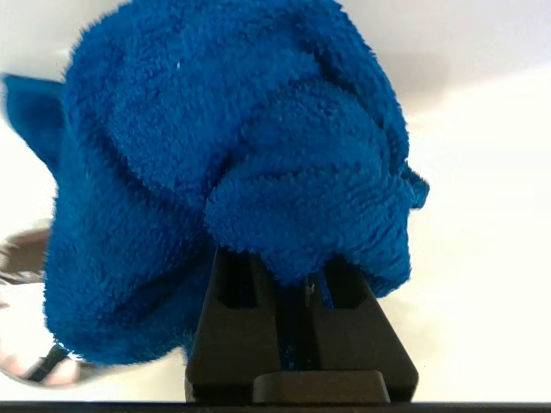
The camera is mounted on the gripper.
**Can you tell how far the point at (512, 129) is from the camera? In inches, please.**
About 6.5 inches from the camera.

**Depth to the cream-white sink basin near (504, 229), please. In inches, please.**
Maybe 6.6 inches.

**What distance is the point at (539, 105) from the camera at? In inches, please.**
Around 6.4 inches.

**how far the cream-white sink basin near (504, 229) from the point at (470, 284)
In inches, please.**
Somewhere around 1.1 inches.

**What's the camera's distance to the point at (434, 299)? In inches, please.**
Its depth is about 6.8 inches.

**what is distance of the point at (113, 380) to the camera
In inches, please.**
6.8 inches.

